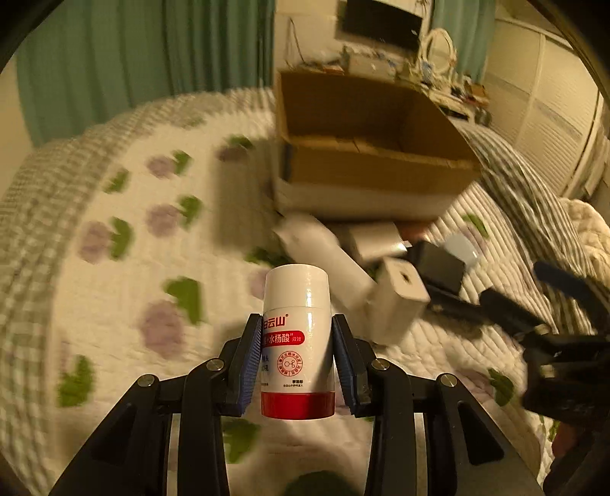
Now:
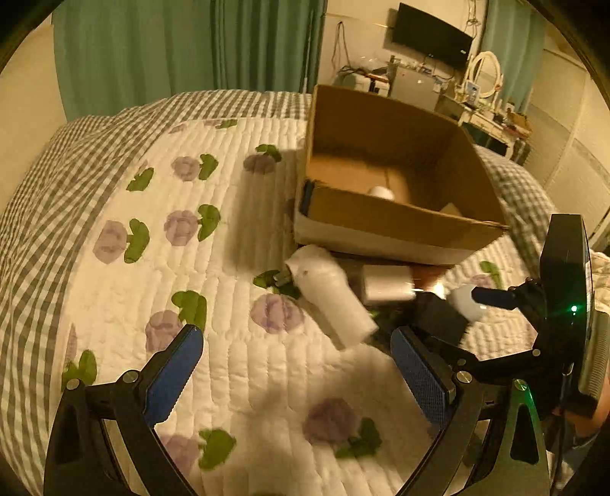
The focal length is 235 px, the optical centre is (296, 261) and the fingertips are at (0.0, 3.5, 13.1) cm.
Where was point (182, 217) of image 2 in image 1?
[163, 210]
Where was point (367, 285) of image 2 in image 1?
[358, 246]
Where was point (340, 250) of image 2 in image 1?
[326, 215]
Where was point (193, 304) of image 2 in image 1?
[186, 290]
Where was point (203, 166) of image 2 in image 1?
[177, 162]
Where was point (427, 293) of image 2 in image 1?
[418, 245]
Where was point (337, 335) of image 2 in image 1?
[336, 297]
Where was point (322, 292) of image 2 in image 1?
[316, 257]
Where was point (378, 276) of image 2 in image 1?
[366, 236]
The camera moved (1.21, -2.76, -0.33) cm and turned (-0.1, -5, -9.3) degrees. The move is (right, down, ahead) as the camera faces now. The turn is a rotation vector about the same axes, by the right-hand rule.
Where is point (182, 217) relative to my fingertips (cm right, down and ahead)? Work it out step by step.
Same point in image 1: (163, 210)
Lens distortion: too large to triangulate
Estimated depth ≈ 23.6 cm
Right of the camera ≈ -12.6 cm
Down from the camera ≈ -4.8 cm
Offset = (right, down, depth) − fingertips = (-12.6, -4.8, 23.6) − (0.0, 3.5, 13.1) = (-12.6, -8.3, 10.5) cm
If I closed now, would that point be between the fingertips? no
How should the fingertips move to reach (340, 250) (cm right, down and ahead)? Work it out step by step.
Same point in image 1: (326, 215)
Lens distortion: small
With the camera's turn undone = (326, 215) rotated by (0.1, 5, 9.3) degrees = (354, 221)
Disparity in y = 221 − 250 = -29 px
Pixels from centre = 221 − 261 = -40 px
Depth = (focal length × move down − pixels from centre × move ahead) ÷ disparity = (235 × (-2.76) − (-40) × (-0.33)) ÷ (-29) = (-648.6 − 13.2) ÷ (-29) = -661.8 ÷ (-29) = 22.8 cm
Right of the camera = (x − centre x) × depth ÷ focal length = (340 − 296) × 22.8 ÷ 235 = 4.3 cm
Down from the camera = (y − centre y) × depth ÷ focal length = (250 − 261) × 22.8 ÷ 235 = -1.1 cm
Offset = (right, down, depth) − fingertips = (4.3, -1.1, 22.8) − (0.0, 3.5, 13.1) = (4.3, -4.6, 9.7) cm
If I closed now, would that point be between the fingertips? no
